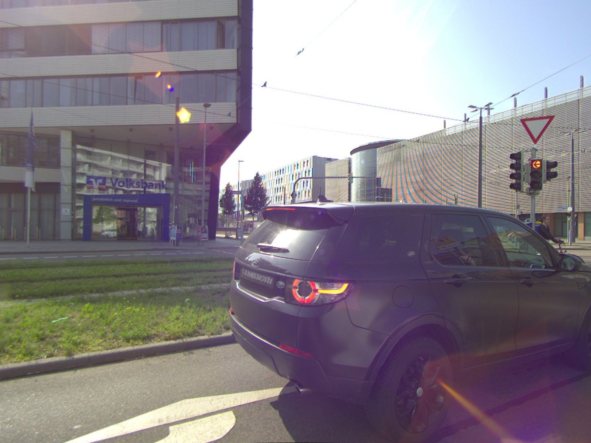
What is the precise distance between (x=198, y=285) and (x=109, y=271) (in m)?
3.40

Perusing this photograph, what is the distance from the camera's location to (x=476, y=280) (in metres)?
2.86

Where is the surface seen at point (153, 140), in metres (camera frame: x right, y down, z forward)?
(-12.47, -6.82, 32.14)

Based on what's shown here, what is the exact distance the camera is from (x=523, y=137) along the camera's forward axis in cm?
1017

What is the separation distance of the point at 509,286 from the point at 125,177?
33.5m

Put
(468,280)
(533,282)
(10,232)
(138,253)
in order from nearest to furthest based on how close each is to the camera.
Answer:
1. (468,280)
2. (533,282)
3. (138,253)
4. (10,232)

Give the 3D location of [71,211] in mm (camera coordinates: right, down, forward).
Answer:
(-18224, -798, 29815)

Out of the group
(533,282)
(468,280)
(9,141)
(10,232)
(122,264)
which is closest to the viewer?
(468,280)

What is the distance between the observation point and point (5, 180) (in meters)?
30.4

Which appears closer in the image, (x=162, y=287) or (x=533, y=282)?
(x=533, y=282)

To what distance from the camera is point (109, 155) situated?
104ft

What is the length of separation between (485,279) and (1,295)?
7855 mm

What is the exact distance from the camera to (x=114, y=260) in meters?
12.9

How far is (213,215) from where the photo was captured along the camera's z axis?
33229mm

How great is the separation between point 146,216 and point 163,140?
8.64 m

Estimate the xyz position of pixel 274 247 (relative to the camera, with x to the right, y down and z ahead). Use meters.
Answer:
(-0.15, 0.18, 2.60)

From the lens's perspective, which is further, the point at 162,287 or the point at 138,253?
the point at 138,253

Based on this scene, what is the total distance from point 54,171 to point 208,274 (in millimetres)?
27293

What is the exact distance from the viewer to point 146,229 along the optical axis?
1440 inches

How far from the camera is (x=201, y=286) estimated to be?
307 inches

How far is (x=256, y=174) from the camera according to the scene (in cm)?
3775

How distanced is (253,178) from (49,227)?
723 inches
